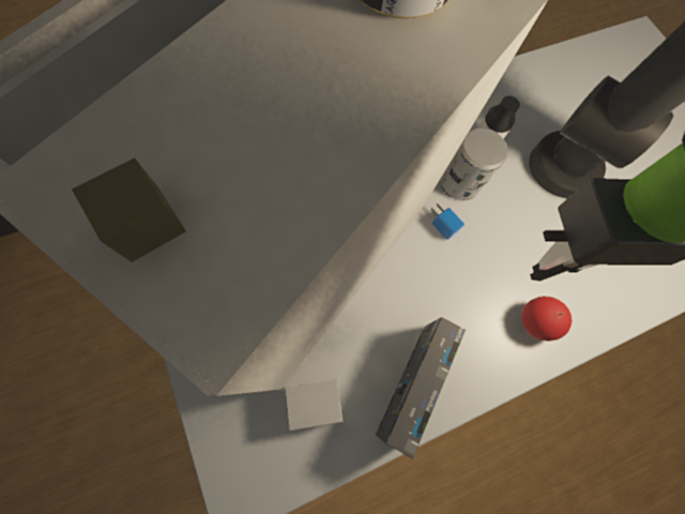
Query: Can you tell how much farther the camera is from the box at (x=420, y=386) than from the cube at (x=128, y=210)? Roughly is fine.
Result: About 293 mm.
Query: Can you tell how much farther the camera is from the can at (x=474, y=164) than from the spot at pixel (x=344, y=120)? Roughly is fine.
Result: About 315 mm.
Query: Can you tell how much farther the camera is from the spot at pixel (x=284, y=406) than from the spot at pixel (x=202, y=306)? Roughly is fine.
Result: About 334 mm.
